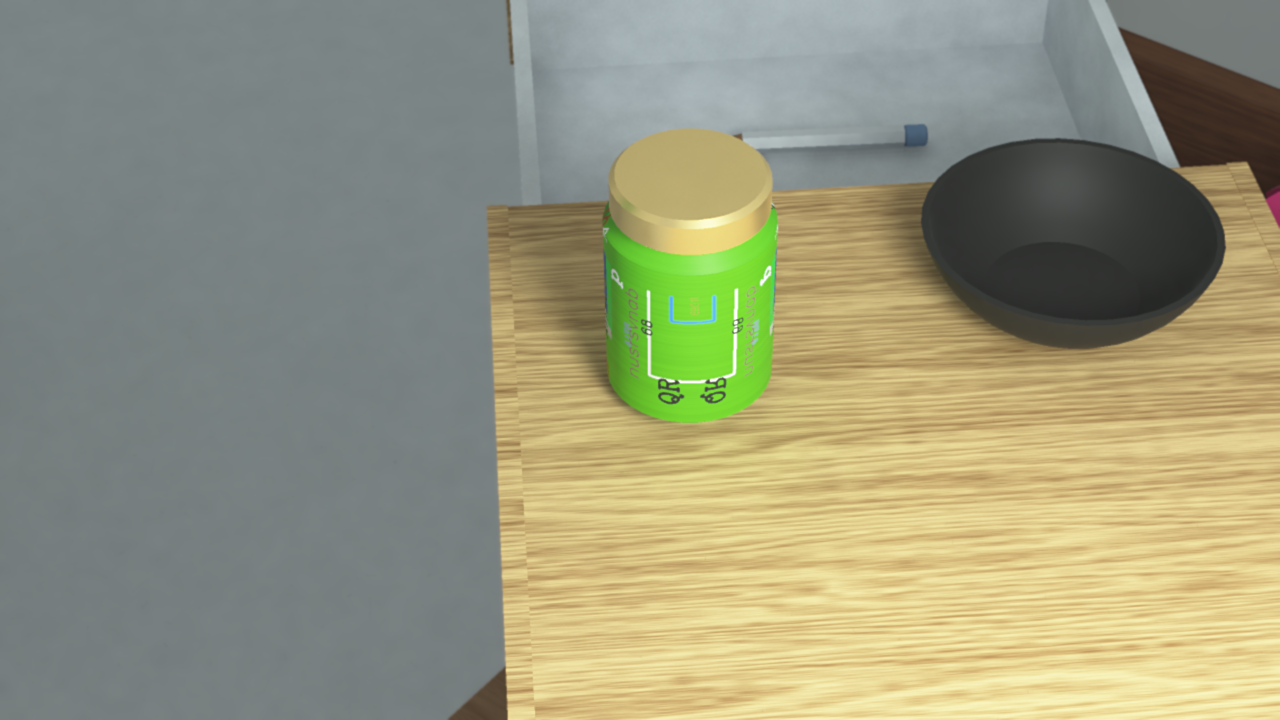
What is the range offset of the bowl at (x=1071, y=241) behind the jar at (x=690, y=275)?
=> That's about 12.2 centimetres.
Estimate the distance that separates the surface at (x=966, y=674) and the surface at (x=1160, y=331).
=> About 19.0 centimetres.
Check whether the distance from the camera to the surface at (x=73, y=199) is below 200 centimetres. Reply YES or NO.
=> NO.
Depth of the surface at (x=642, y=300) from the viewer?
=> Around 72.8 centimetres.
